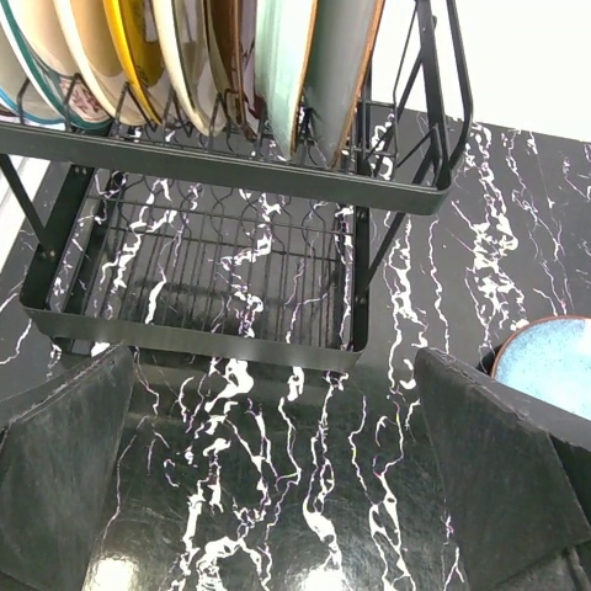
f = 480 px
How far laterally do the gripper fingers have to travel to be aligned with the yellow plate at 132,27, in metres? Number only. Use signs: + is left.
+0.067
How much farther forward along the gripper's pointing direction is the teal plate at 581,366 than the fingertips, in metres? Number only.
0.176
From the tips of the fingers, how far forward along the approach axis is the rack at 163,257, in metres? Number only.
0.264
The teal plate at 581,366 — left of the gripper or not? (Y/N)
N
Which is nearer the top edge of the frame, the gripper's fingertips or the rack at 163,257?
the rack at 163,257
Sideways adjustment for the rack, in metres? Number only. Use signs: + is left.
+0.122
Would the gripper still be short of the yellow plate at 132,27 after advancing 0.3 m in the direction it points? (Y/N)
N
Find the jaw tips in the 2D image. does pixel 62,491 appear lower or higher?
lower
